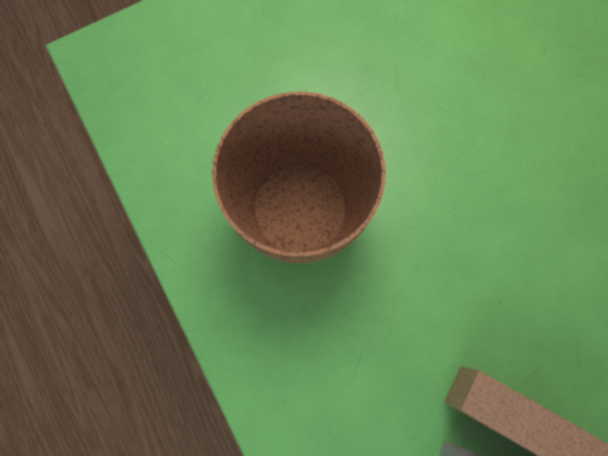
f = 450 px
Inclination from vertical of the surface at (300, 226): 90 degrees
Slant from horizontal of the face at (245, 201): 72 degrees
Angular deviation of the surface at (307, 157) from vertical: 21 degrees
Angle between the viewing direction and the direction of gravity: 13 degrees
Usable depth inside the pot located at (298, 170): 114 mm
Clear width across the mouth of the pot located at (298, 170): 131 mm
